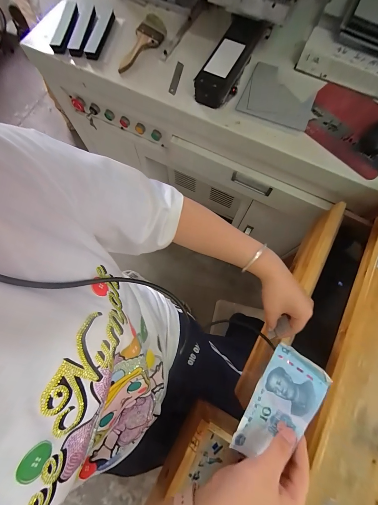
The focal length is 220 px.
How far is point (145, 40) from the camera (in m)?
0.52
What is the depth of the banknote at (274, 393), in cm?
26.6
